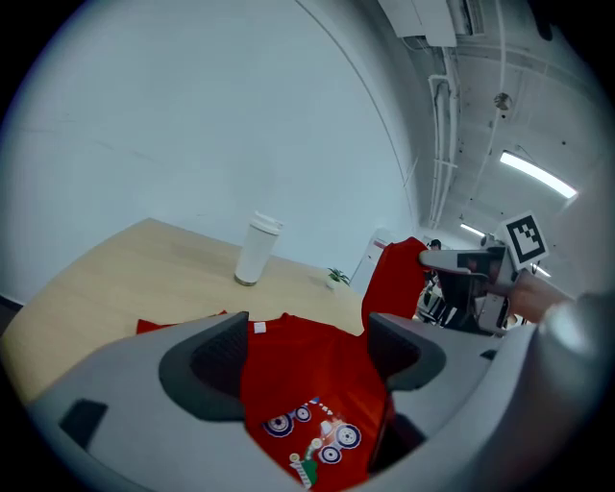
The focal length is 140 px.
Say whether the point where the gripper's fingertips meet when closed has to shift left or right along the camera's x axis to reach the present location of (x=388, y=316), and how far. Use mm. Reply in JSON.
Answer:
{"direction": "right", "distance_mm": 51}

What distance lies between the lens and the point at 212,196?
54.3 centimetres

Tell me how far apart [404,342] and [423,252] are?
6.99 inches

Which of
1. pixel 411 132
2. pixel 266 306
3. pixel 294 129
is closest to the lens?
pixel 266 306

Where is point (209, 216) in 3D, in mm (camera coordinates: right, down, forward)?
(-450, -128, 566)

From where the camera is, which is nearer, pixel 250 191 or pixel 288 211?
pixel 250 191

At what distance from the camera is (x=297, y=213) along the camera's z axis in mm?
897

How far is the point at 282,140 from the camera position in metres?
0.62

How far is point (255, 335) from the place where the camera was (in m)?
0.23

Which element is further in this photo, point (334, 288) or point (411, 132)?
point (411, 132)

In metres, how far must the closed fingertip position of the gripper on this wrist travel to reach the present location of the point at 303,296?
0.38

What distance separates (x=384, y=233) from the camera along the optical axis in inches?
70.70

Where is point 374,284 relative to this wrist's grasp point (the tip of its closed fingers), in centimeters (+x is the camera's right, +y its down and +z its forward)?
(10.0, 1.3, 11.8)

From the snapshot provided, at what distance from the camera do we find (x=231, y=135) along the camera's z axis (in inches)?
18.71

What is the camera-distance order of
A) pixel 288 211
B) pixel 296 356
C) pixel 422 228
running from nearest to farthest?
pixel 296 356 < pixel 288 211 < pixel 422 228

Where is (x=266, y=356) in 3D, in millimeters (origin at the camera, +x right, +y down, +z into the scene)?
(-72, 186, 202)

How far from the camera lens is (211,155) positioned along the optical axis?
0.47 metres

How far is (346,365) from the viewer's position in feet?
0.79

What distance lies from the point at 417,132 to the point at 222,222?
112.51 inches

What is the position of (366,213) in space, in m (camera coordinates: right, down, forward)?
(0.610, -0.340, 1.488)

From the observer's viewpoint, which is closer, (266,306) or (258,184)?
(266,306)

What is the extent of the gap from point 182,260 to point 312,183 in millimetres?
787

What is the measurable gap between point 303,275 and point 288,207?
418 mm

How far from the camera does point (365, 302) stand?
0.23 m

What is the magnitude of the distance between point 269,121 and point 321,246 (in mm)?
927

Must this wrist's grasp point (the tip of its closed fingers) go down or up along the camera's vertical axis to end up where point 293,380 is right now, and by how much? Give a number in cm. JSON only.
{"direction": "down", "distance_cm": 16.3}

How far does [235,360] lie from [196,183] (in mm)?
661
